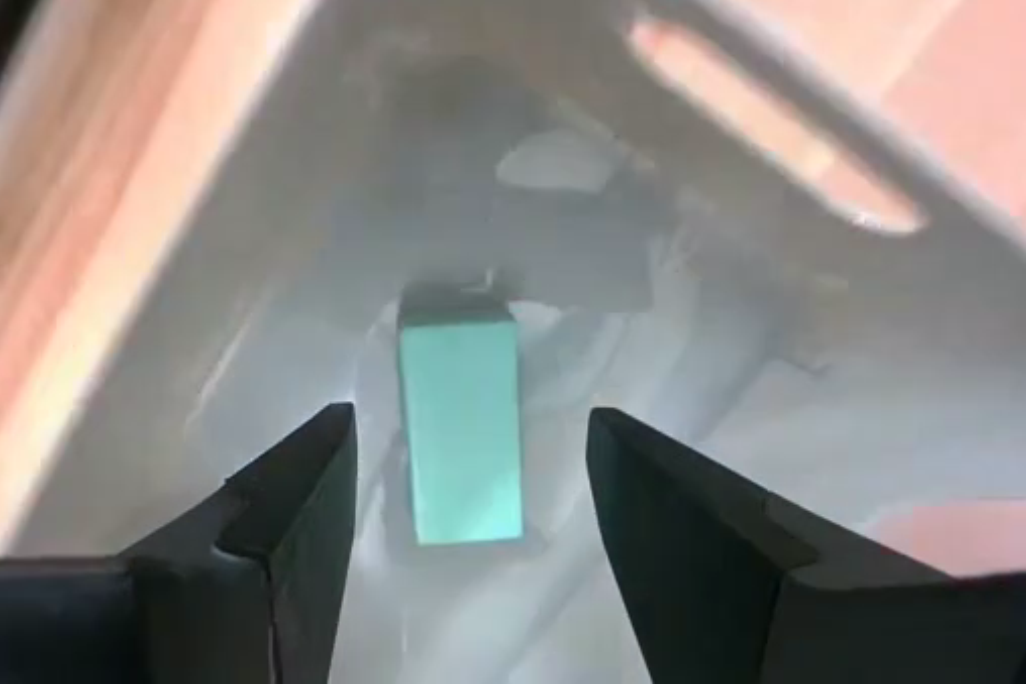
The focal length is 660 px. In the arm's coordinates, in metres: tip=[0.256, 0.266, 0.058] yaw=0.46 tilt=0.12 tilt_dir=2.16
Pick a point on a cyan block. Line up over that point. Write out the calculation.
Cyan block: at (459, 442)
Going straight down, the gripper lands at: (477, 353)
Error right in the image ~ -0.004 m
Error up in the image ~ -0.025 m
Image right, in the arm's axes = (cos(yaw), sin(yaw)) = (cos(0.46), sin(0.46)) = (0.896, 0.444)
Image up, in the arm's axes = (-sin(yaw), cos(yaw)) = (-0.444, 0.896)
Move = error right * image right + error up * image up = -0.004 * (0.896, 0.444) + (-0.025) * (-0.444, 0.896) = (0.008, -0.024) m
New position = tip + move = (0.256, 0.266) + (0.008, -0.024) = (0.264, 0.242) m
Distance to move = sqrt(0.008**2 + (-0.024)**2) = 0.025 m
Lined up to begin with (within 0.02 m)? 0.025 >= 0.02, so no
